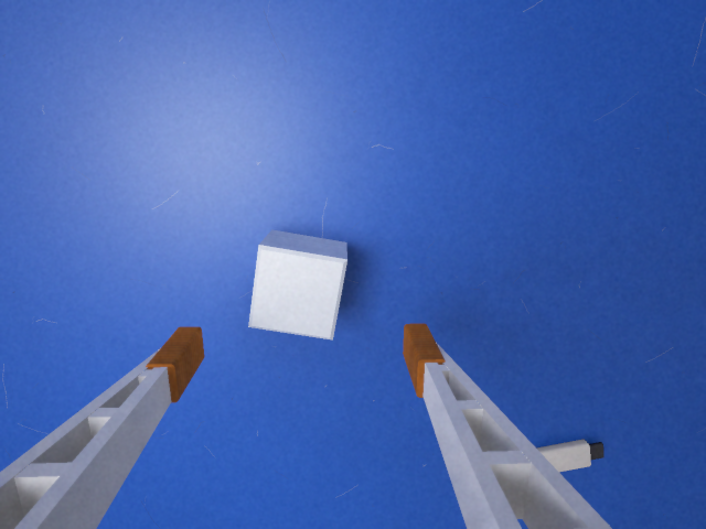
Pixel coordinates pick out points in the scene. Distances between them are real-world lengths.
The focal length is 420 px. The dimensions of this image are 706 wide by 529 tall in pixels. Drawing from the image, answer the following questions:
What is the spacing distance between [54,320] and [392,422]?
0.15m

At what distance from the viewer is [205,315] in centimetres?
17.9

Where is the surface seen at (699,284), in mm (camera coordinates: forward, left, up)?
(181, -148, -9)

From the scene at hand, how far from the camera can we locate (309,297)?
14.6 cm

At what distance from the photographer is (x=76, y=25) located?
14.9 cm

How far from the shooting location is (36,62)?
152mm

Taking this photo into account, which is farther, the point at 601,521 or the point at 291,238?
the point at 291,238

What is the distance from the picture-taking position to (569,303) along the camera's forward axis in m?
0.18

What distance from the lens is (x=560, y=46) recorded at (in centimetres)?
15.5

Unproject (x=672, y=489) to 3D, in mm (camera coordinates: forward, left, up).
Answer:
(209, -157, -111)

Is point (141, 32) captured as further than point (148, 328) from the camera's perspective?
No

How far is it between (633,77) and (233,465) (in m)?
0.23

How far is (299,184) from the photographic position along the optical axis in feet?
0.54

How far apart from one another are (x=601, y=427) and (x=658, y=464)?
0.04 meters

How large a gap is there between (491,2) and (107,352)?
0.671ft

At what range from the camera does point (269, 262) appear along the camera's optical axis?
0.14m

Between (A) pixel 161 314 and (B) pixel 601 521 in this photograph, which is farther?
(A) pixel 161 314
